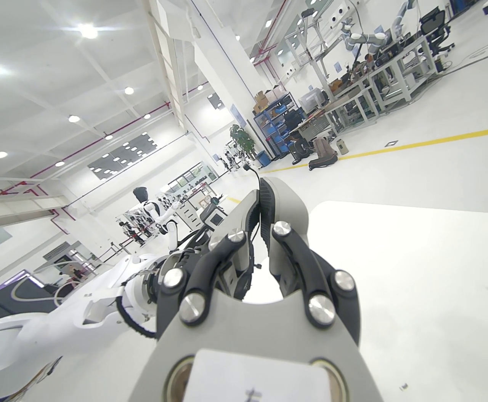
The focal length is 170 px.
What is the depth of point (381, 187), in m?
1.729
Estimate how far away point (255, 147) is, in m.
5.864
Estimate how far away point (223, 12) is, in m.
4.806
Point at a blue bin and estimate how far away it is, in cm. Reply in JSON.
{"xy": [261, 157], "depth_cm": 569.5}
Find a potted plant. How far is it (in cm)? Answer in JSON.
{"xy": [239, 136], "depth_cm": 578.4}
